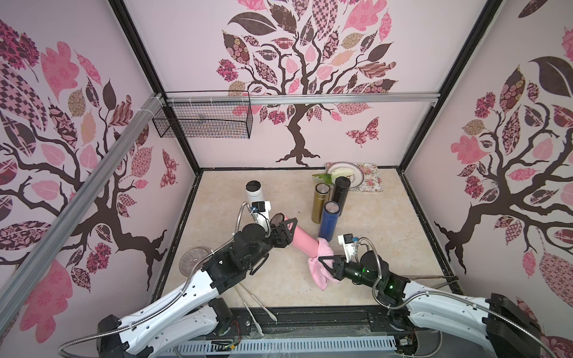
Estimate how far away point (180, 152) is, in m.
1.10
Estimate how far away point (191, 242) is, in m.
0.96
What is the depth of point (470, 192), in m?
0.82
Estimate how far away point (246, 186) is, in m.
0.87
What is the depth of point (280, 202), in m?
1.09
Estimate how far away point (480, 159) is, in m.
0.77
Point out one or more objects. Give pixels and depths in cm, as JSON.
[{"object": "gold thermos", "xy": [322, 191], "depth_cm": 85.9}, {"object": "metal tongs", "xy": [269, 312], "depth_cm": 75.1}, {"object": "black wire basket", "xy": [171, 120], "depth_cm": 98.0}, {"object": "white round plate", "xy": [348, 169], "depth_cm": 116.8}, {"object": "diagonal aluminium left bar", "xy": [77, 209], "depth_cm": 53.3}, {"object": "toy napa cabbage", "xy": [337, 172], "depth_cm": 115.5}]
